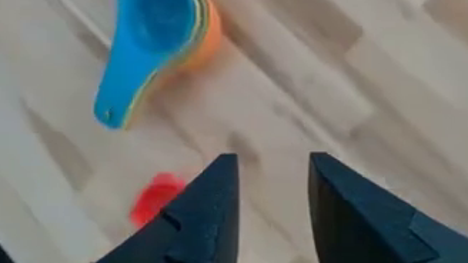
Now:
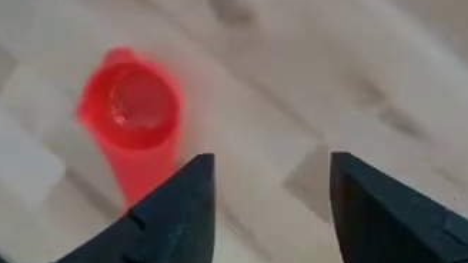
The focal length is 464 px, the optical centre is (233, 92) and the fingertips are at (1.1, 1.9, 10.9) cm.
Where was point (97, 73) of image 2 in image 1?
[147, 188]
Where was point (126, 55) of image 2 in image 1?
[168, 178]
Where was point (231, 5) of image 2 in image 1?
[244, 147]
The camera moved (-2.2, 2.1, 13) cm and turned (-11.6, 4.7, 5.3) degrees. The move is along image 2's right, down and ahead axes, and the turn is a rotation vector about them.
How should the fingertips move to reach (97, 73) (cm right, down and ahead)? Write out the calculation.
In image 1: (147, 188)
Lens distortion: small
Corrected for the turn = (147, 188) rotated by (11.6, -4.7, -5.3) degrees = (114, 103)
Shift in y = 103 - 73 = 30 px
Pixels from centre = 103 - 92 = 11 px
Depth = (focal length * move down - pixels from centre * move ahead) / shift = (464 * 2.1 - 11 * 13) / 30 = (974.4 - 143) / 30 = 831.4 / 30 = 27.7 cm
Right of the camera = (x - centre x) * depth / focal length = (97 - 233) * 27.7 / 464 = -8.1 cm
Down from the camera = (y - centre y) * depth / focal length = (73 - 92) * 27.7 / 464 = -1.1 cm
From the fingertips = (right, down, depth) - fingertips = (-8.1, -1.1, 27.7) - (1.1, 1.9, 10.9) = (-9.2, -3.0, 16.8) cm
Between the fingers? no
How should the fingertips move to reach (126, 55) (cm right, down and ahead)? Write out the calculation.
In image 1: (168, 178)
Lens distortion: small
Corrected for the turn = (168, 178) rotated by (11.6, -4.7, -5.3) degrees = (134, 91)
Shift in y = 91 - 55 = 36 px
Pixels from centre = 91 - 92 = -1 px
Depth = (focal length * move down - pixels from centre * move ahead) / shift = (464 * 2.1 - (-1) * 13) / 36 = (974.4 - (-13)) / 36 = 987.4 / 36 = 27.4 cm
Right of the camera = (x - centre x) * depth / focal length = (126 - 233) * 27.4 / 464 = -6.3 cm
Down from the camera = (y - centre y) * depth / focal length = (55 - 92) * 27.4 / 464 = -2.2 cm
From the fingertips = (right, down, depth) - fingertips = (-6.3, -2.2, 27.4) - (1.1, 1.9, 10.9) = (-7.4, -4.1, 16.5) cm
Between the fingers? no
